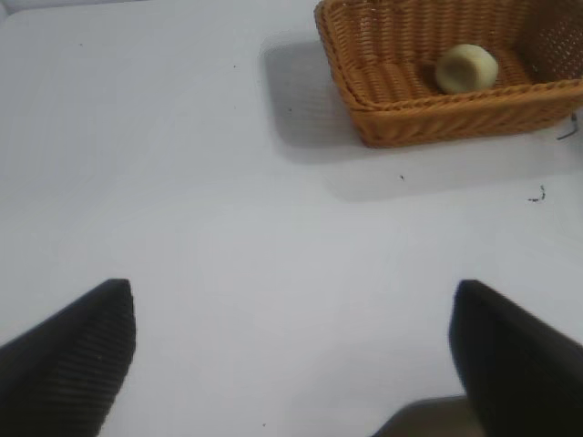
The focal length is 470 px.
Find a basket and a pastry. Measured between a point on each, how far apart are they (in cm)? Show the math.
Basket: pixel (428, 118), depth ≈ 38.8 cm
Pastry: pixel (465, 67), depth ≈ 45.4 cm
Offset in the image plane ≈ 8.1 cm
Depth offset = 45.4 - 38.8 = 6.6 cm
Total distance = sqrt(offset in the image plane^2 + depth offset^2) = sqrt(8.1^2 + 6.6^2) = 10.4 cm
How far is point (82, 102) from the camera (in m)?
0.491
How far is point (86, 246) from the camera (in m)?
0.390
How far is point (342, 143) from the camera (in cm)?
45.1
